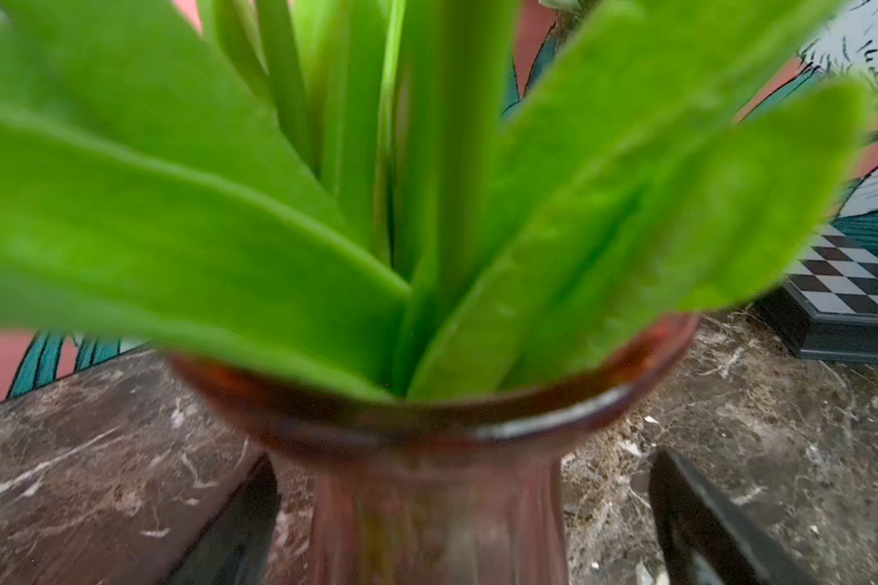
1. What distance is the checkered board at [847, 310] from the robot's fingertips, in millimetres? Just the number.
416
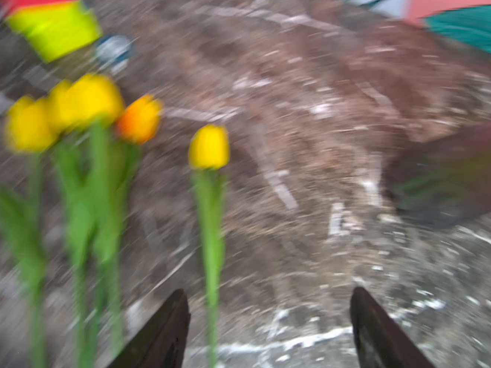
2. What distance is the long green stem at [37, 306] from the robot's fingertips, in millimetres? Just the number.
227
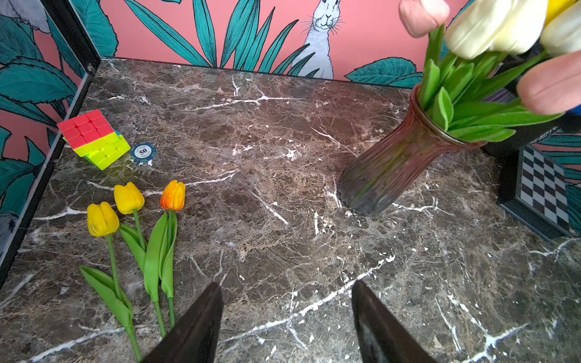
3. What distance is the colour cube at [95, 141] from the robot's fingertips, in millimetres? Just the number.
363
